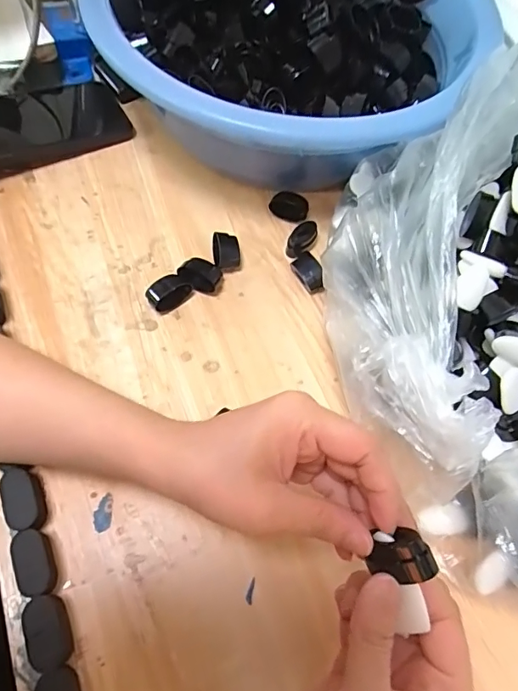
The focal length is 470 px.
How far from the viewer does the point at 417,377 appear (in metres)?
0.236

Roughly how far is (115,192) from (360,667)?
39.8 centimetres

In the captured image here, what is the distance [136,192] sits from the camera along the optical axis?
0.432 meters

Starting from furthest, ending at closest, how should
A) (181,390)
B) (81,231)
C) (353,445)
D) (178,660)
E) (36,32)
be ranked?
(36,32) > (81,231) > (181,390) > (178,660) > (353,445)

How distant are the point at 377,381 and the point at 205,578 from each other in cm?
16.5

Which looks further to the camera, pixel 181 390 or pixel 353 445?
pixel 181 390

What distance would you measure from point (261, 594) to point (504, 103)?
36.0cm

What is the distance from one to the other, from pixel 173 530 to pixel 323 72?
395mm

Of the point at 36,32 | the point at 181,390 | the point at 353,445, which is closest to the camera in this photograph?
the point at 353,445

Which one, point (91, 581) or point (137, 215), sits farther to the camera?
point (137, 215)

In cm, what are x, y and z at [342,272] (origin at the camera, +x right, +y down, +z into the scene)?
(5.2, -4.6, 29.4)

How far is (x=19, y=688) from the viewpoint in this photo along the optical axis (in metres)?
0.261

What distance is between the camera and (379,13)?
43.2 cm

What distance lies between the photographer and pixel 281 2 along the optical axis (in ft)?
1.558

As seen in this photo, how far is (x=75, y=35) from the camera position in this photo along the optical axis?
48.9 centimetres

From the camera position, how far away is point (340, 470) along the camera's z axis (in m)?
0.232

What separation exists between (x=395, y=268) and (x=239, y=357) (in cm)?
13.9

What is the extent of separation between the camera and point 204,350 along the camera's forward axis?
36.6 cm

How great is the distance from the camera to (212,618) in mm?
287

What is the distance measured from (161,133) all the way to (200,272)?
0.611ft

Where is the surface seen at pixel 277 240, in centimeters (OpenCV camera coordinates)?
(1.6, -9.3, 42.2)

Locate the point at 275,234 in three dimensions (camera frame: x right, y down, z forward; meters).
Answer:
(0.015, -0.100, 0.426)
